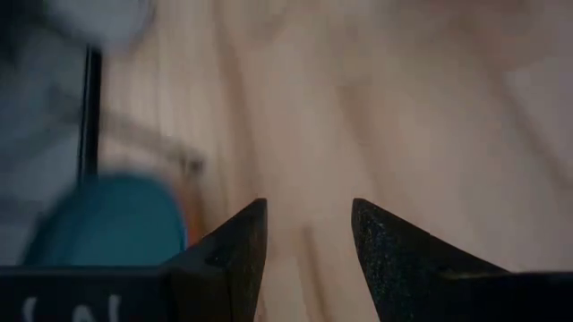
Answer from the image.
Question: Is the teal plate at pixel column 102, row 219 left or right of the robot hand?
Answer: Left

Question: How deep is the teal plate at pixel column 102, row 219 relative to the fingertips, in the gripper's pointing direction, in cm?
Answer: 15.7 cm

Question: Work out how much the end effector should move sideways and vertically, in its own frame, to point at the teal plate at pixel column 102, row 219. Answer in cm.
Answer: 19.9 cm left, 9.7 cm down

